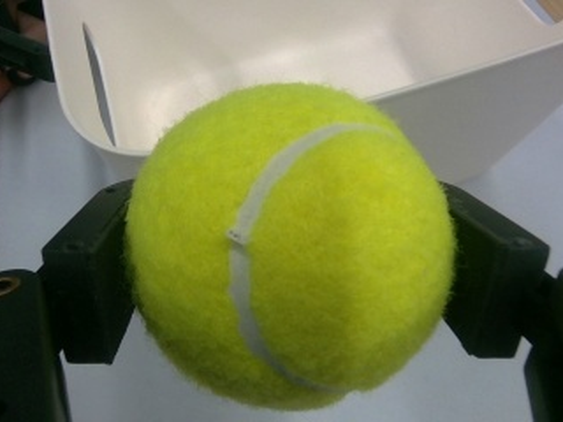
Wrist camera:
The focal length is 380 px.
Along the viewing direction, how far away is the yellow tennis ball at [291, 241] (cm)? 6 cm
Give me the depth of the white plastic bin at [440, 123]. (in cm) 17 cm
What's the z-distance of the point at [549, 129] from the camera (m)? 0.32 m
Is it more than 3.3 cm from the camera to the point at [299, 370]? yep
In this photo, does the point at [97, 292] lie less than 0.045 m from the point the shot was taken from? nope
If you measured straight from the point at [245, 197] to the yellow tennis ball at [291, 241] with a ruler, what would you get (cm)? 1 cm
